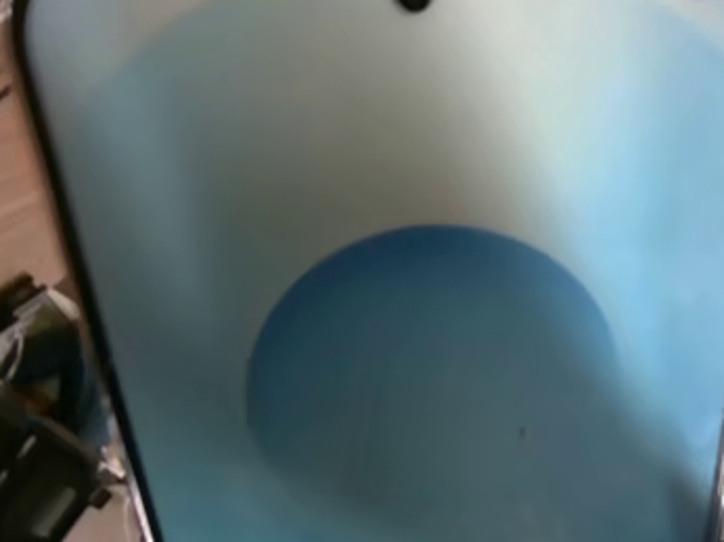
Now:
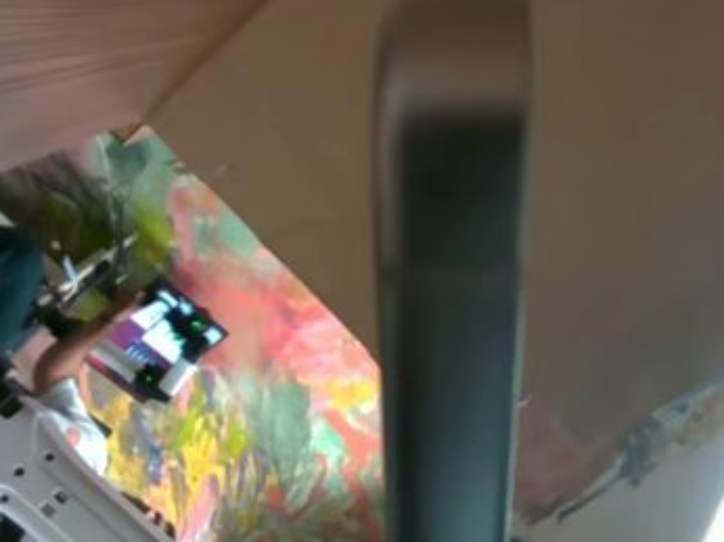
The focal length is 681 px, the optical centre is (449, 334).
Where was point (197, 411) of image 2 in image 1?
hidden
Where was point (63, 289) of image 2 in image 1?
hidden
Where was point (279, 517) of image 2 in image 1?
out of view
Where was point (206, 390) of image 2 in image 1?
hidden
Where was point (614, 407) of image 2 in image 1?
hidden
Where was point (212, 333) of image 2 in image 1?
hidden
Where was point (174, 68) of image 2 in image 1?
hidden
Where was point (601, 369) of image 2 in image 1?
hidden
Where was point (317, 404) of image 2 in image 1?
hidden
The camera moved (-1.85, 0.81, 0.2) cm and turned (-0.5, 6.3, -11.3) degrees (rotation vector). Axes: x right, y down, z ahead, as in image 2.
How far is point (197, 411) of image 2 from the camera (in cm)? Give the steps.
Same point in image 1: hidden, so can't triangulate
Estimated depth ≈ 274.3 cm
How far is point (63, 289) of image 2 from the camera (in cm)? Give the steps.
Same point in image 1: hidden, so can't triangulate
Estimated depth ≈ 191.7 cm
